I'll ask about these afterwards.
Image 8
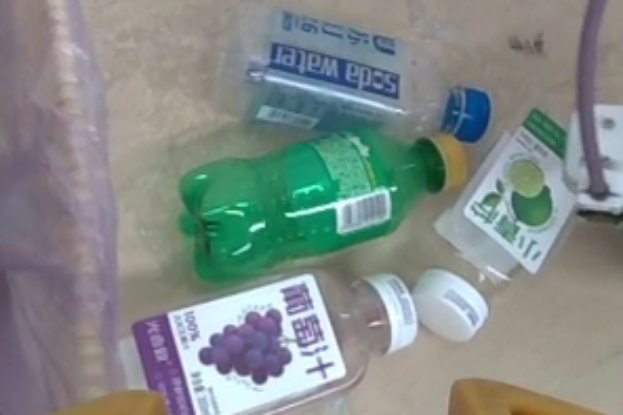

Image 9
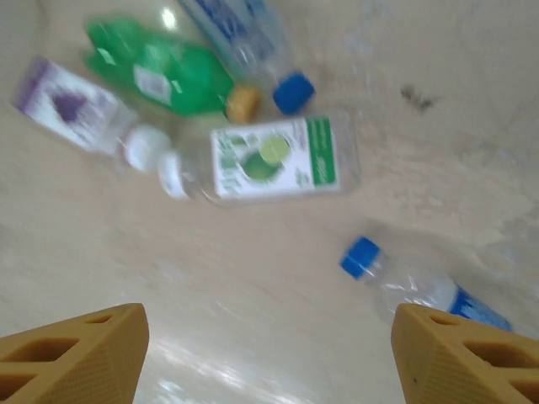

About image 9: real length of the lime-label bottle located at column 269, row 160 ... 15.5 cm
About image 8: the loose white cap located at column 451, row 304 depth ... 42.4 cm
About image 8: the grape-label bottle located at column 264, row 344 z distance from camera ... 38.7 cm
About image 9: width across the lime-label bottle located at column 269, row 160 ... 5.8 cm
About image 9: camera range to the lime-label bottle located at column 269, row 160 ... 25.5 cm
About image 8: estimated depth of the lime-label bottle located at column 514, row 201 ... 46.1 cm
